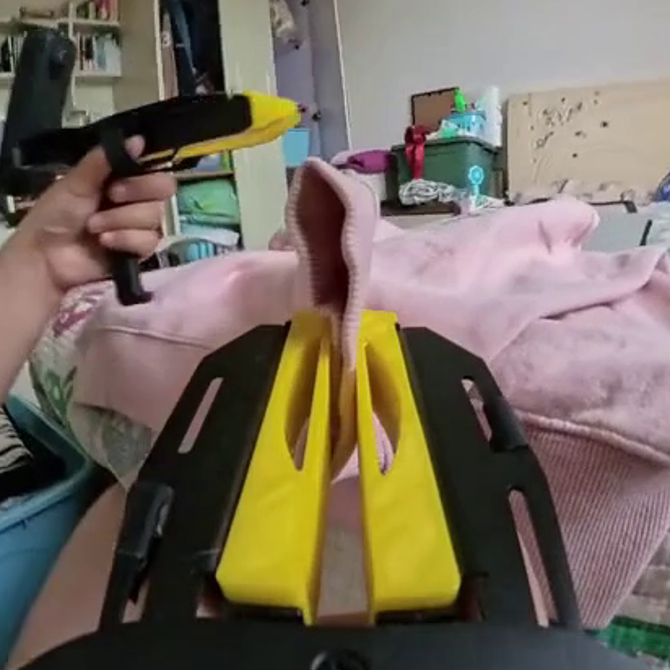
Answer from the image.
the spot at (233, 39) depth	3.33 m
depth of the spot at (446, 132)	2.94 m
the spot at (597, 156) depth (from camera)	2.57 m
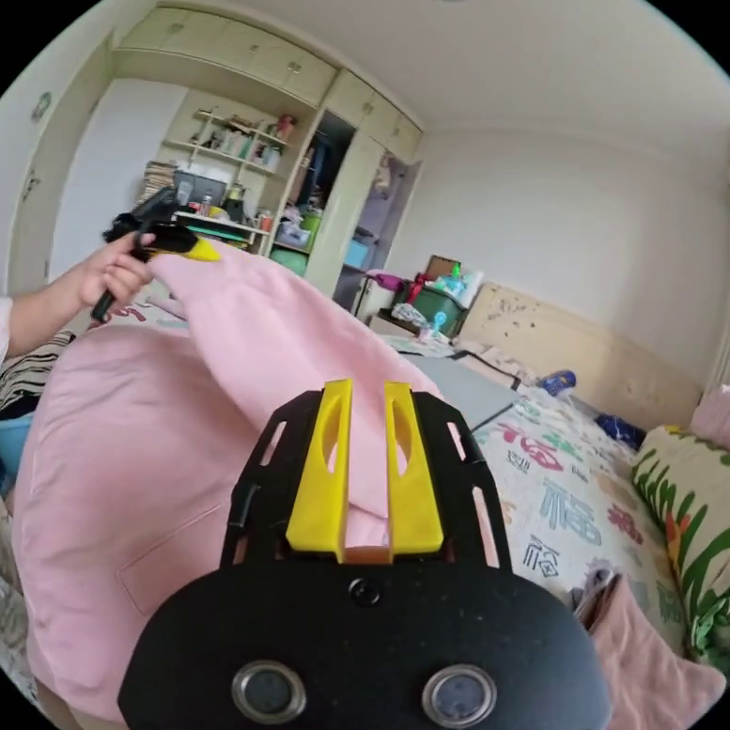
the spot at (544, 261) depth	2.38 m
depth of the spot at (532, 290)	2.45 m
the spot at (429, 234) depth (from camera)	3.31 m
